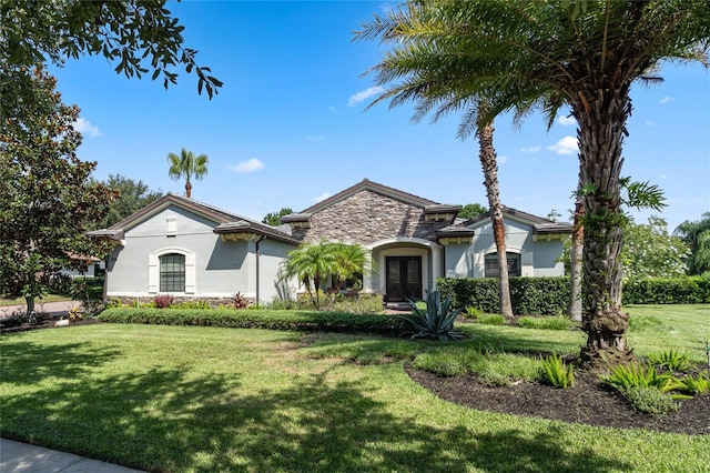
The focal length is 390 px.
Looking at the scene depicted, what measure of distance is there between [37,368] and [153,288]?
10231 mm

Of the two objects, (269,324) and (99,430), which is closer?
(99,430)

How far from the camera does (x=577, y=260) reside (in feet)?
40.4

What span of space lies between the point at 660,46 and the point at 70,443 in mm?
8841

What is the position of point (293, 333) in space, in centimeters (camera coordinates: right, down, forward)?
(-175, 276, 1101)

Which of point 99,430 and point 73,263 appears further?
point 73,263

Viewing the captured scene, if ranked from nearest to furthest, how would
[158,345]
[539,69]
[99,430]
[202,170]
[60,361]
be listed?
[99,430]
[539,69]
[60,361]
[158,345]
[202,170]

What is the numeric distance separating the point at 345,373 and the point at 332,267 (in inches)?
382

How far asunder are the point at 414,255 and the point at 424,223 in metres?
2.62

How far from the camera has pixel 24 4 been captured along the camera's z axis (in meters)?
3.17

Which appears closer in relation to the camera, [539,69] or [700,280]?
[539,69]

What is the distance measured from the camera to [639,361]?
6.02 meters

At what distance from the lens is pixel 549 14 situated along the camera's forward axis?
5.33 meters

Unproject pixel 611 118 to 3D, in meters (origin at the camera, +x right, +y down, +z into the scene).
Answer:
(3.85, -1.77, 5.81)

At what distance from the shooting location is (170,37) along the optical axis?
3.25 m

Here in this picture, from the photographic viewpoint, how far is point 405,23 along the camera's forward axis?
7172 millimetres

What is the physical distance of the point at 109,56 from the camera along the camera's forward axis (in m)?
3.70

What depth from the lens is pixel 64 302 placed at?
27.2 meters

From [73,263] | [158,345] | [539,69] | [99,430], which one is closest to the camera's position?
[99,430]

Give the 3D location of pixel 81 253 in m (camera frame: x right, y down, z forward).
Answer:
(-10.08, 0.63, 14.28)

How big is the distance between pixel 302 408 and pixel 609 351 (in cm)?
446

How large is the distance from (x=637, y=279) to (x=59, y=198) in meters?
18.2

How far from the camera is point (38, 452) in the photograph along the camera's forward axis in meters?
3.84
